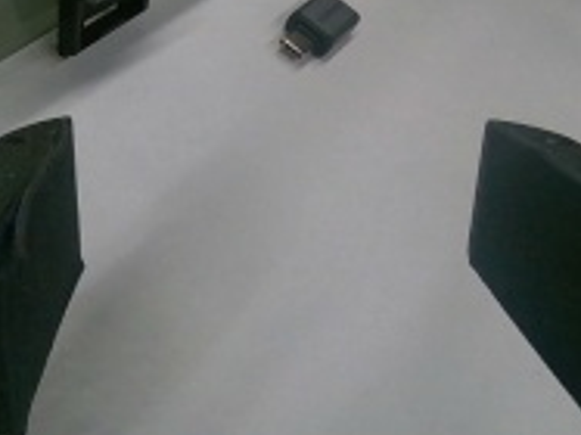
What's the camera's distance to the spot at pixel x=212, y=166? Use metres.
0.158 m.
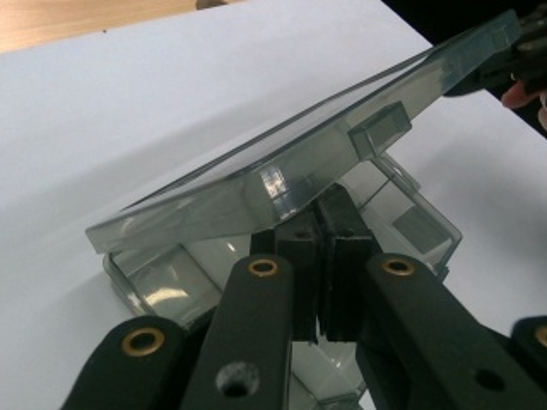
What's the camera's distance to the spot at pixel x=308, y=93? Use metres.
0.355 m.
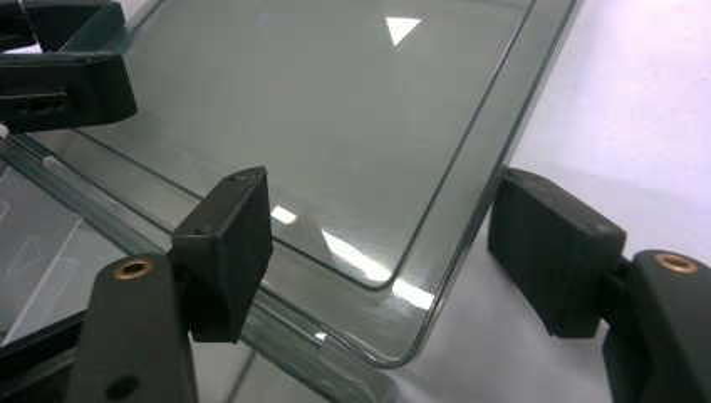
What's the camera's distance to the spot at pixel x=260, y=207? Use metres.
0.091 m.
